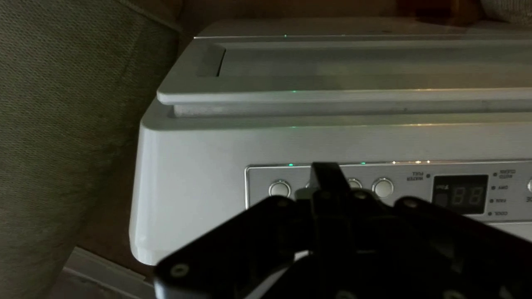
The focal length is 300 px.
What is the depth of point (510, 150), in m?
0.21
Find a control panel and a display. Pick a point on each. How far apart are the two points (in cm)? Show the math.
Control panel: pixel (402, 182), depth ≈ 21.1 cm
Display: pixel (460, 194), depth ≈ 21.5 cm
Difference in the image plane ≈ 4.3 cm
Depth difference = 21.5 − 21.1 = 0.4 cm
Total distance = √(difference in the image plane² + depth difference²) = √(4.3² + 0.4²) = 4.3 cm
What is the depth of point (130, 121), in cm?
38.2
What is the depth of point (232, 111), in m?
0.21
